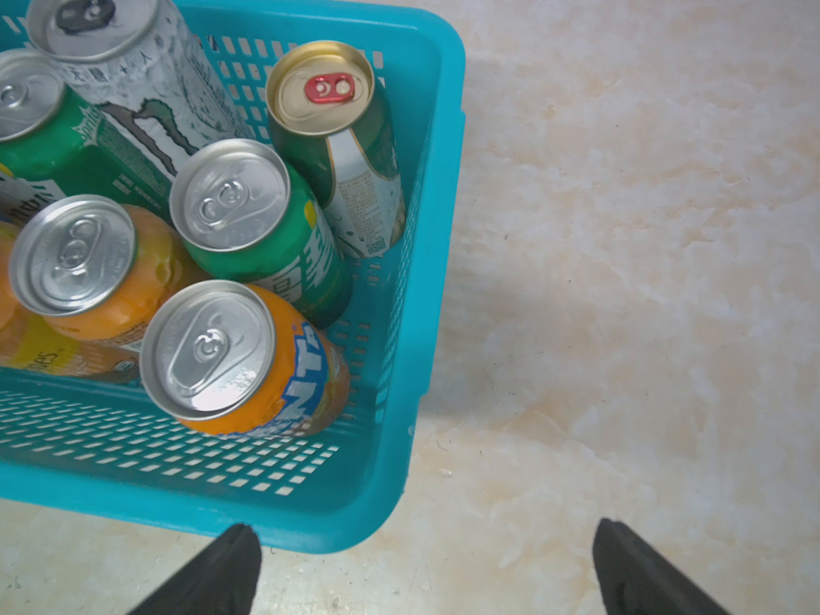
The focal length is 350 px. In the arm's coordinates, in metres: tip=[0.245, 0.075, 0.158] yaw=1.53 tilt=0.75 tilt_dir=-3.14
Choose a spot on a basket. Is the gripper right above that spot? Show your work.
Basket: pixel (57, 442)
Where the gripper would land: (437, 472)
Offset right in the image ~ -0.186 m
Offset up in the image ~ 0.016 m
Image right, in the arm's axes = (cos(yaw), sin(yaw)) = (cos(1.53), sin(1.53)) = (0.041, 0.999)
Image up, in the arm's axes = (-sin(yaw), cos(yaw)) = (-0.999, 0.041)
Move = offset right * image right + offset up * image up = -0.186 * (0.041, 0.999) + 0.016 * (-0.999, 0.041) = (-0.024, -0.185) m
Goal = tip + move = (0.245, 0.075) + (-0.024, -0.185) = (0.221, -0.110) m
Distance to move = sqrt((-0.024)**2 + (-0.185)**2) = 0.187 m
Lined up (within 0.02 m)? 0.187 >= 0.02, so no
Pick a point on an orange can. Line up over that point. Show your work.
Orange can: pixel (99, 263)
Where the gripper would land: (437, 472)
Offset right in the image ~ -0.143 m
Offset up in the image ~ 0.085 m
Image right, in the arm's axes = (cos(yaw), sin(yaw)) = (cos(1.53), sin(1.53)) = (0.041, 0.999)
Image up, in the arm's axes = (-sin(yaw), cos(yaw)) = (-0.999, 0.041)
Move = offset right * image right + offset up * image up = -0.143 * (0.041, 0.999) + 0.085 * (-0.999, 0.041) = (-0.091, -0.139) m
Goal = tip + move = (0.245, 0.075) + (-0.091, -0.139) = (0.154, -0.064) m
Distance to move = sqrt((-0.091)**2 + (-0.139)**2) = 0.166 m
Lined up to begin with (within 0.02 m)? 0.166 >= 0.02, so no
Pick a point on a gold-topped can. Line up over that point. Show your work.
Gold-topped can: pixel (327, 105)
Where the gripper would land: (437, 472)
Offset right in the image ~ -0.053 m
Offset up in the image ~ 0.162 m
Image right, in the arm's axes = (cos(yaw), sin(yaw)) = (cos(1.53), sin(1.53)) = (0.041, 0.999)
Image up, in the arm's axes = (-sin(yaw), cos(yaw)) = (-0.999, 0.041)
Move = offset right * image right + offset up * image up = -0.053 * (0.041, 0.999) + 0.162 * (-0.999, 0.041) = (-0.164, -0.046) m
Goal = tip + move = (0.245, 0.075) + (-0.164, -0.046) = (0.081, 0.029) m
Distance to move = sqrt((-0.164)**2 + (-0.046)**2) = 0.170 m
Lined up to begin with (within 0.02 m)? 0.170 >= 0.02, so no
